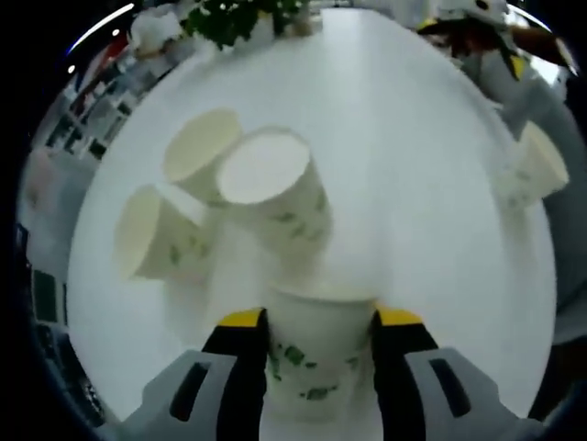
In this picture, how far from the camera is pixel <451, 211>?
around 155 millimeters
Can you estimate how far pixel <366, 278> is from pixel <226, 257>?
around 123 millimeters
does the camera sit more than 60 millimeters from pixel <162, 271>
yes
